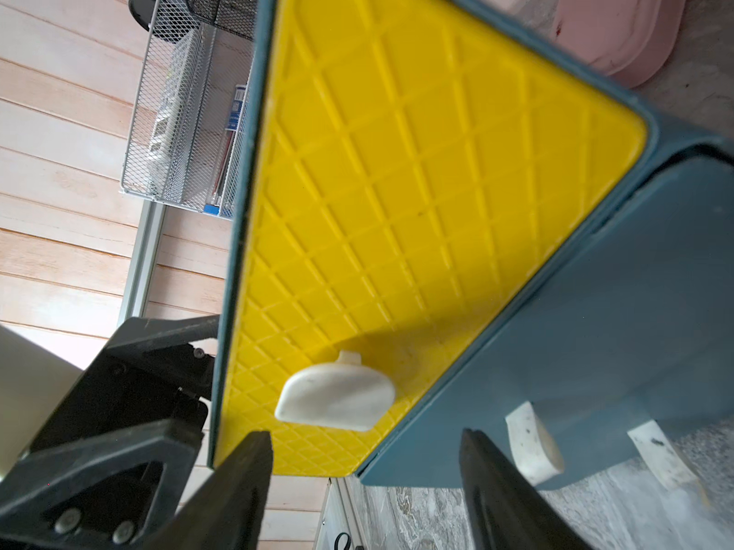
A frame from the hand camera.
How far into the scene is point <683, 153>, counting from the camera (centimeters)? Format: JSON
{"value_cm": 6.1}
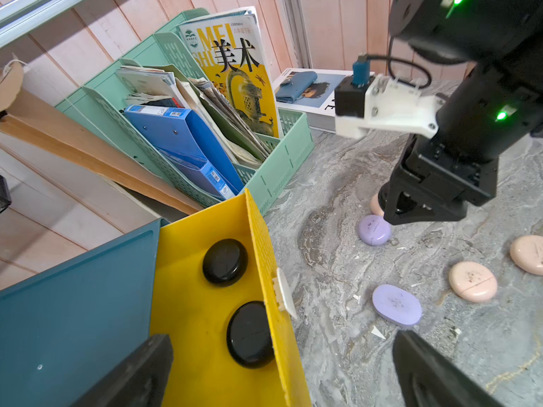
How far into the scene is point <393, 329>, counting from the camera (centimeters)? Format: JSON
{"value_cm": 30.5}
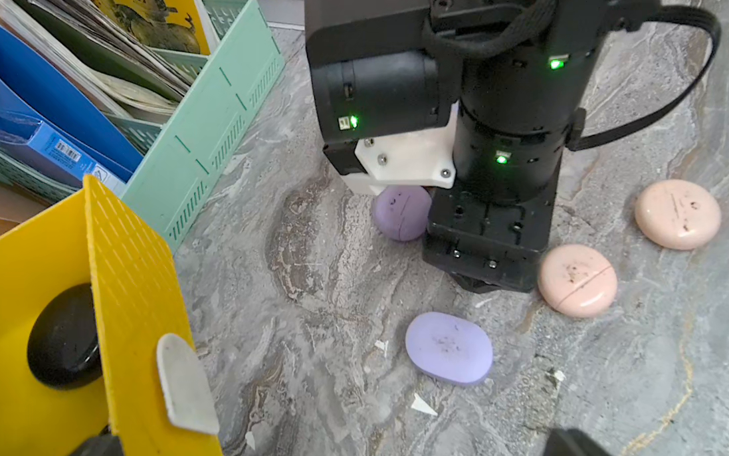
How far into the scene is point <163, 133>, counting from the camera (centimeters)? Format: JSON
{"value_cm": 37.8}
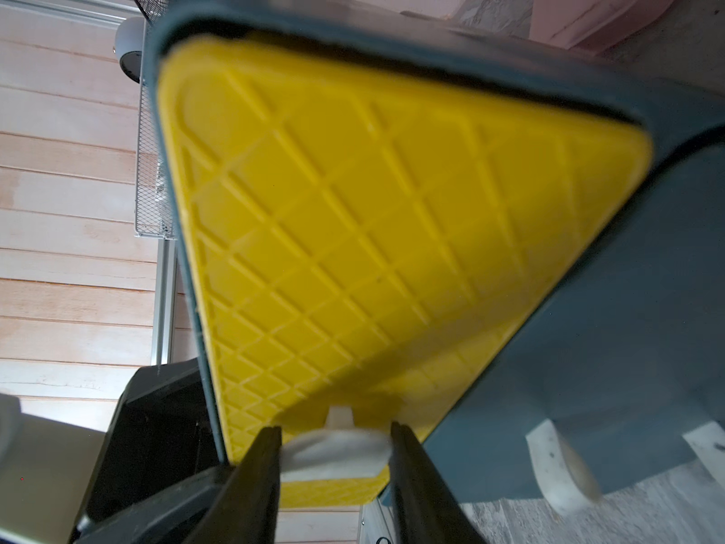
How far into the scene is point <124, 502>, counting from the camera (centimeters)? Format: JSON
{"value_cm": 13.5}
